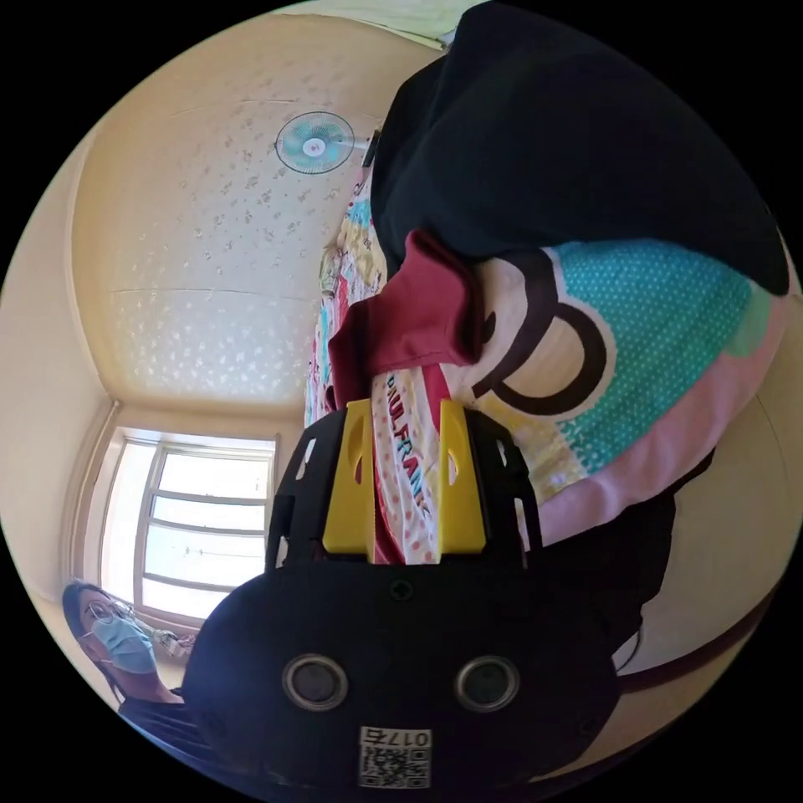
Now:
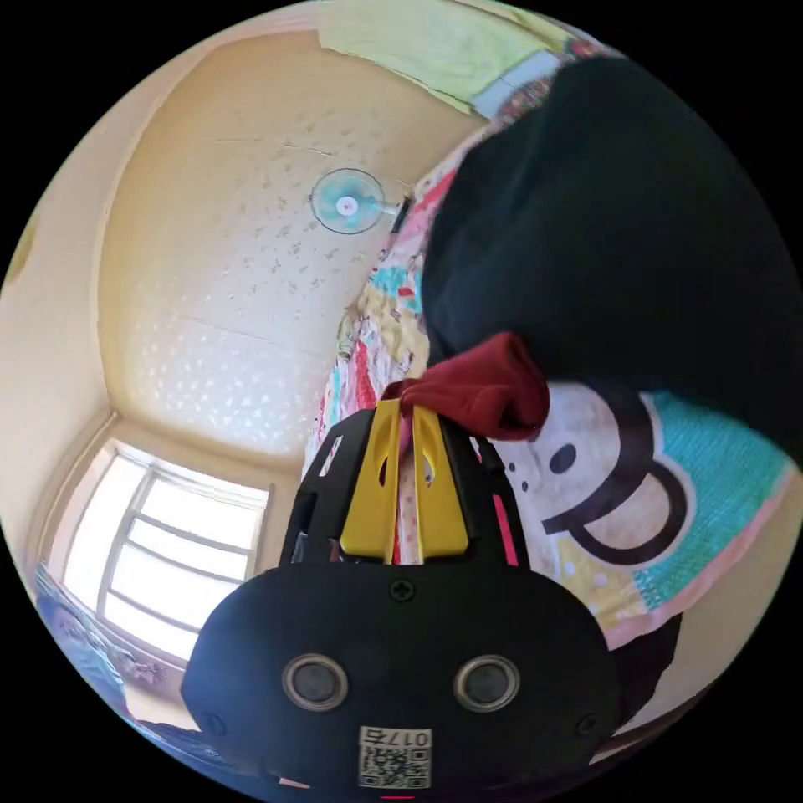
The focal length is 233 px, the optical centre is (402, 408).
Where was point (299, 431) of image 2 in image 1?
[295, 376]
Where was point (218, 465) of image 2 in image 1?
[223, 424]
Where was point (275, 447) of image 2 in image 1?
[275, 396]
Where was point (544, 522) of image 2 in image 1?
[474, 387]
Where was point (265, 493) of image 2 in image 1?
[272, 443]
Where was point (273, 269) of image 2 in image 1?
[246, 222]
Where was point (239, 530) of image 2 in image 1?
[253, 483]
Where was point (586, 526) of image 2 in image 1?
[505, 380]
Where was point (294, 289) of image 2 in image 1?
[271, 237]
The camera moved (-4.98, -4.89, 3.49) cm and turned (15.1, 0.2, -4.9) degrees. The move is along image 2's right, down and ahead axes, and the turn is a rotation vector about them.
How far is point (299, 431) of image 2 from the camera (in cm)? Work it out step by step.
Same point in image 1: (295, 376)
Lens distortion: small
With the camera's turn undone = (295, 376) rotated by (-15.1, -0.2, 4.9) degrees = (295, 429)
Parallax in x = 295 - 299 = -4 px, too small to triangulate
Depth by eye: about 217.6 cm
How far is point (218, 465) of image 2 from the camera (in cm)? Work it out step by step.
Same point in image 1: (223, 424)
Lens distortion: too large to triangulate
Depth by eye: about 207.6 cm
